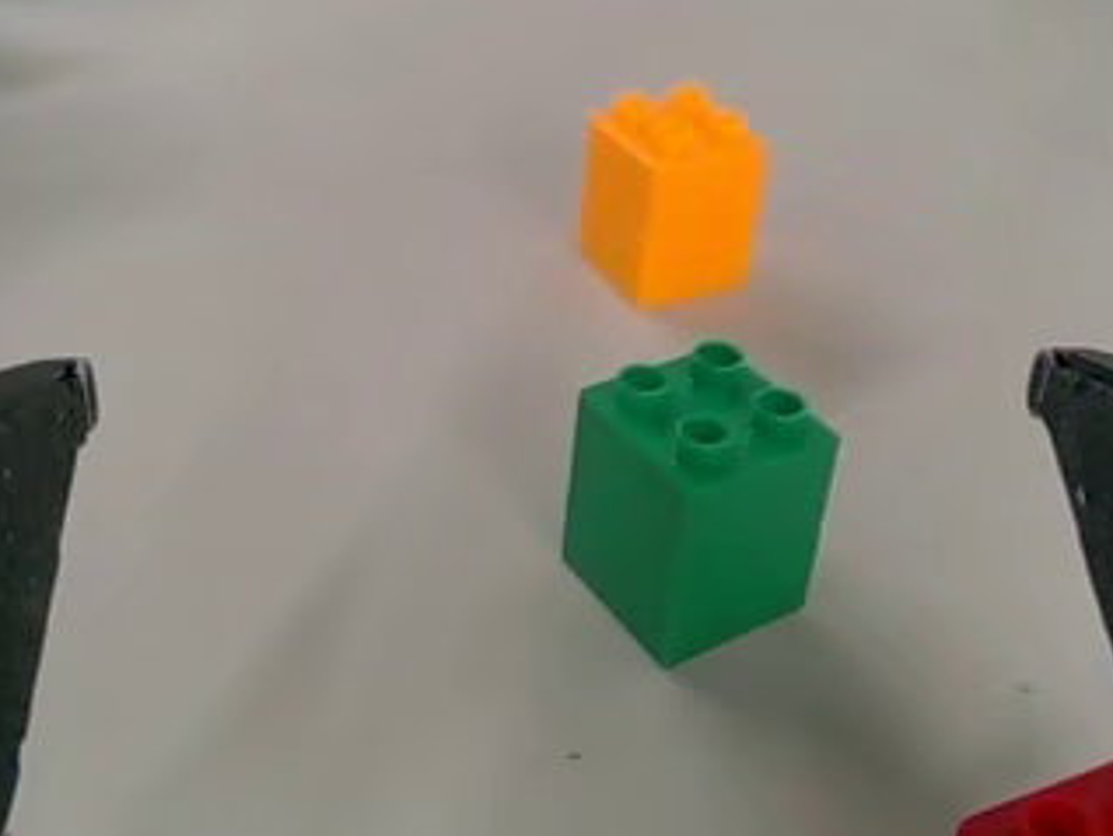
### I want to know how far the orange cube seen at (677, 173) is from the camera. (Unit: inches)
About 12 inches

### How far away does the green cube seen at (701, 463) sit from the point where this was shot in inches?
About 9 inches

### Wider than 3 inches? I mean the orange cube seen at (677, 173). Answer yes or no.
No

